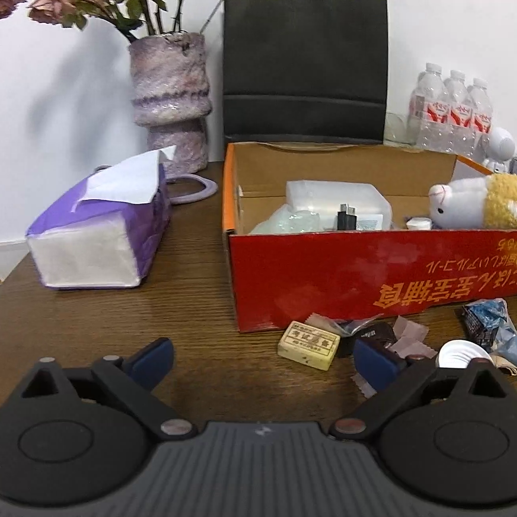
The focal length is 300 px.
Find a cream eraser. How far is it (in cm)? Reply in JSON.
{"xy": [309, 345], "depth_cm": 16.3}
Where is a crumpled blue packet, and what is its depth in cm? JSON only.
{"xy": [501, 330], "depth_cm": 14.5}
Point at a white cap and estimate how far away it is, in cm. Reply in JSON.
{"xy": [461, 354], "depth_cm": 14.3}
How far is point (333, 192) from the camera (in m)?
0.248
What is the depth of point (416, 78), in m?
0.454
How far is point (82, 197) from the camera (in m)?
0.200
